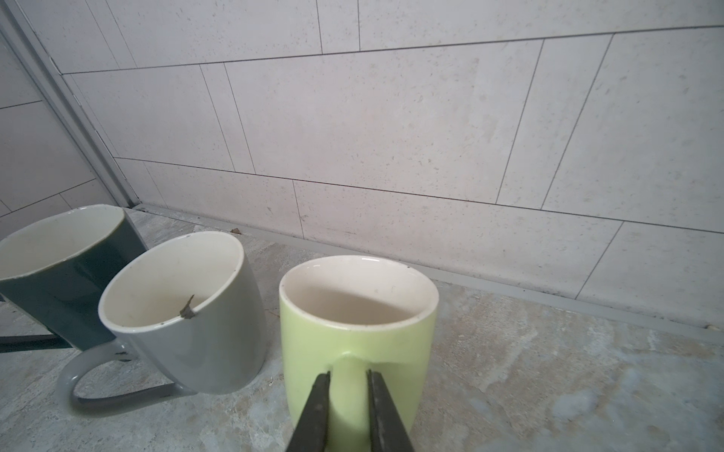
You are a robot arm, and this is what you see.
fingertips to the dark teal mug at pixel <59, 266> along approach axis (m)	0.08
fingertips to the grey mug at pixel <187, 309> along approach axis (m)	0.04
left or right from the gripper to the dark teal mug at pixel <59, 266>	left
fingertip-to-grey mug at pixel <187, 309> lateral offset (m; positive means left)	0.08
